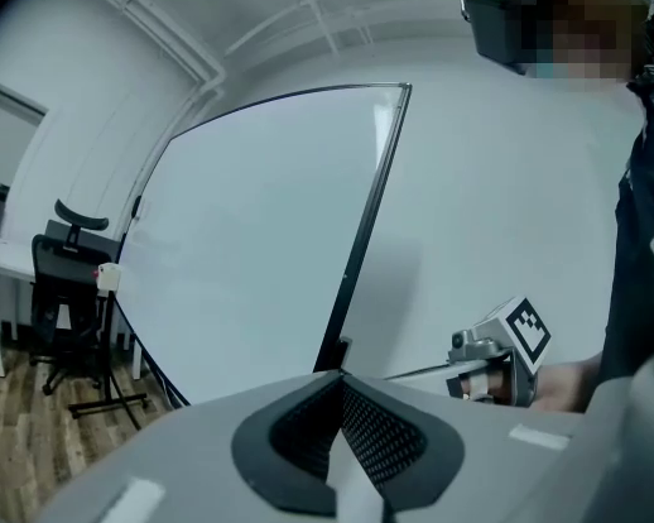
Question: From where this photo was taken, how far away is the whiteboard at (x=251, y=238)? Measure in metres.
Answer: 0.387 meters

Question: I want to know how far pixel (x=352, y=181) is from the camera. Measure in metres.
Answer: 0.335 meters

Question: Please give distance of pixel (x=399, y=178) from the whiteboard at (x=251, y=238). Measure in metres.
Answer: 0.644 meters

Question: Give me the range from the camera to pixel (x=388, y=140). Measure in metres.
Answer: 0.332 meters

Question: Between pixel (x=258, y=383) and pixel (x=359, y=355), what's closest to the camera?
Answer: pixel (x=258, y=383)

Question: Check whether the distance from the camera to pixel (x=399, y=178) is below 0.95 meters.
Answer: yep

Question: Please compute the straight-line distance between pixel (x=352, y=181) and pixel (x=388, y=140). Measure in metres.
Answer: 0.114 meters

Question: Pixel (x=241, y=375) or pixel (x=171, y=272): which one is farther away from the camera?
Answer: pixel (x=171, y=272)

